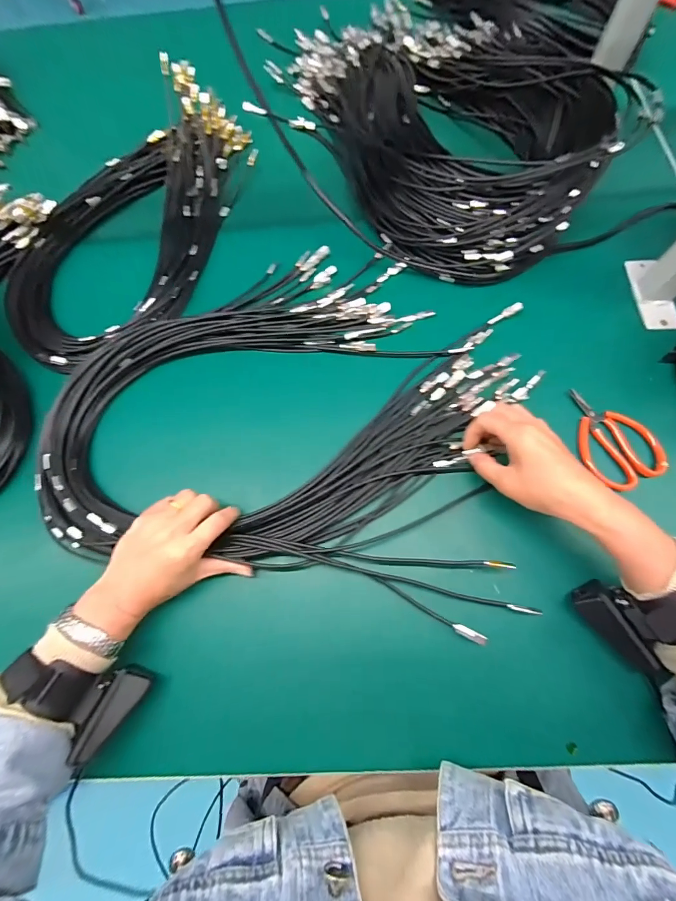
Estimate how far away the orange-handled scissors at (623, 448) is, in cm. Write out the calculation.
Opposite edges: (568, 394), (668, 469)
True size parallel to the image plane ≈ 13.0 cm
Size in pixels = √((668 - 568)² + (469 - 394)²) = 125 px
Focal length ≈ 370 px
Depth = focal length · true size / size in pixels = 370 · 13.0 / 125 = 38.5 cm
